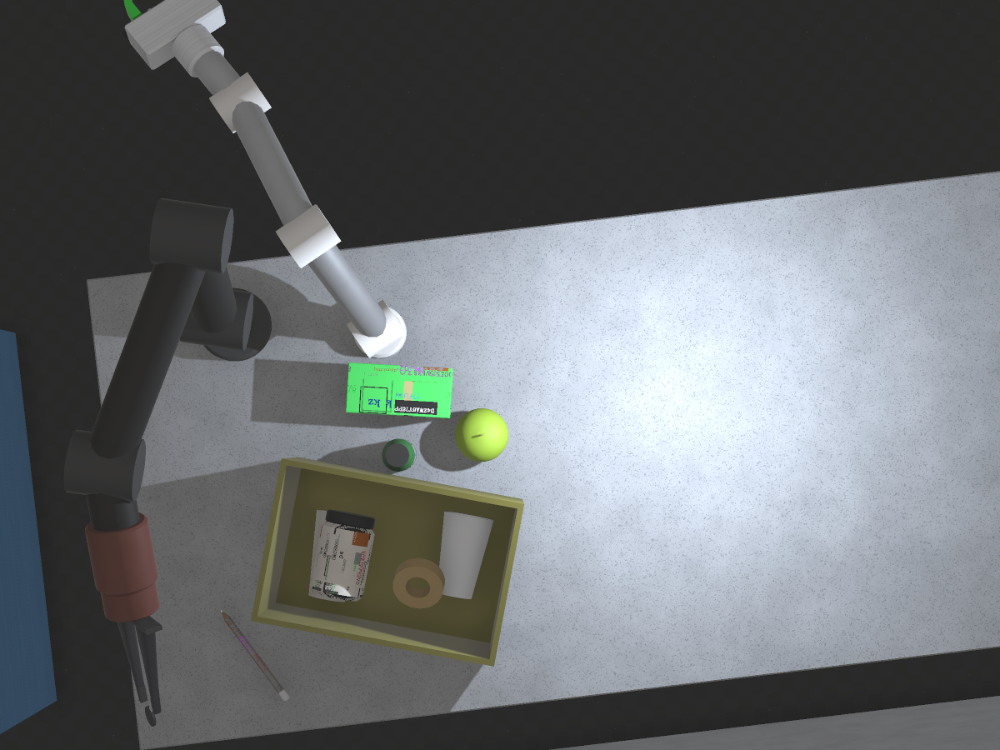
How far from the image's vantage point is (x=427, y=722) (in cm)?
379.3

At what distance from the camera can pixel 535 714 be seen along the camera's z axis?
3794 mm

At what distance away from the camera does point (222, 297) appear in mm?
2550

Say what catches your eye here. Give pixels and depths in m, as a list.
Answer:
- box (399, 390): 2.804 m
- cup (462, 552): 2.812 m

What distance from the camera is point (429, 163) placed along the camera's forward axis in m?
3.82

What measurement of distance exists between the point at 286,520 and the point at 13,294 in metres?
1.21

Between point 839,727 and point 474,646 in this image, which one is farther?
point 839,727

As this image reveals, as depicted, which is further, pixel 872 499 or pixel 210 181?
pixel 210 181

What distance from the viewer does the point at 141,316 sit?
2.41m

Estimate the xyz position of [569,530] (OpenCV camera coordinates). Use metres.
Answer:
(0.091, 0.204, 2.877)

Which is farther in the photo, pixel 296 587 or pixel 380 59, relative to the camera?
pixel 380 59

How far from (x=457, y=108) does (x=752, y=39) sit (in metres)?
0.53

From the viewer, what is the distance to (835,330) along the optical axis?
2884 millimetres

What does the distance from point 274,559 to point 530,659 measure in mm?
376

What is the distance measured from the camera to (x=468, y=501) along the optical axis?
287.5cm

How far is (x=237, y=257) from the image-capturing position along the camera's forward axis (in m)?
3.82

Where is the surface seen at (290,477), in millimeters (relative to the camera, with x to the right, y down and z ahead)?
(-263, 129, 2747)

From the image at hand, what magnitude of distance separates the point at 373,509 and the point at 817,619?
1.969ft
